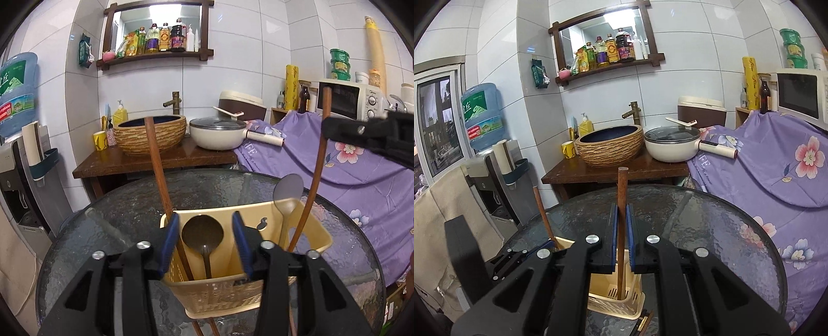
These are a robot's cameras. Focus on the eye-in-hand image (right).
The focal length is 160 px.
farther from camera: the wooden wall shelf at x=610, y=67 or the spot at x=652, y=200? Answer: The wooden wall shelf at x=610, y=67
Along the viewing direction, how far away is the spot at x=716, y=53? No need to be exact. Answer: 29 in
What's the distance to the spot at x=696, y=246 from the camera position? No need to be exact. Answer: 12 in
